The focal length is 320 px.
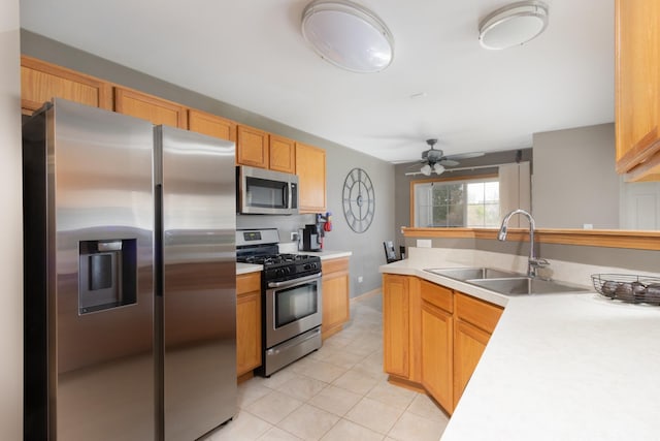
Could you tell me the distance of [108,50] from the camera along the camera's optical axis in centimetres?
217

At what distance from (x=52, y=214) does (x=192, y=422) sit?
4.35 ft

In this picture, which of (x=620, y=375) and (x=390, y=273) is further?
(x=390, y=273)

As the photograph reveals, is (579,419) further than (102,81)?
No

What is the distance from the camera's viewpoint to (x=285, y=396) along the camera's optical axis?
237 centimetres

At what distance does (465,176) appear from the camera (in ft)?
19.3

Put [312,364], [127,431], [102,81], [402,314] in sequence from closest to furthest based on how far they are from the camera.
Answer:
[127,431]
[102,81]
[402,314]
[312,364]

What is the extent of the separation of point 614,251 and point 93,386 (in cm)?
256

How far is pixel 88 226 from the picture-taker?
1416 millimetres

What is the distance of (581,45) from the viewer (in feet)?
7.14

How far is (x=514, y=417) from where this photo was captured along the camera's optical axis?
0.56 meters

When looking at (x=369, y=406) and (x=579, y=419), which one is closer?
(x=579, y=419)

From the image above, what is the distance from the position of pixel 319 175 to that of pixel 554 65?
7.96 feet

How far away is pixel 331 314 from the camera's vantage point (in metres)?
3.58

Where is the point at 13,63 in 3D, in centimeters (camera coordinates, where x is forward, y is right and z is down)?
(134, -130, -65)

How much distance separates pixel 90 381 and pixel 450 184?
5.92 meters

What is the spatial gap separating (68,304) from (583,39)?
10.6 feet

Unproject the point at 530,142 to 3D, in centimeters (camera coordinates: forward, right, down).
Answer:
(479, 297, -116)

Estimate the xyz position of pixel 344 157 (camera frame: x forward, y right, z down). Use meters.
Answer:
(5.09, 0.23, -0.99)

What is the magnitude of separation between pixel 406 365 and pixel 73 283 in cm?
212

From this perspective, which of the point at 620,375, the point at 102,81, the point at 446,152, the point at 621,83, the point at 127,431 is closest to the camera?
the point at 620,375

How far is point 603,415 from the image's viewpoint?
22.2 inches

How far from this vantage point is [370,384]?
2.51 metres
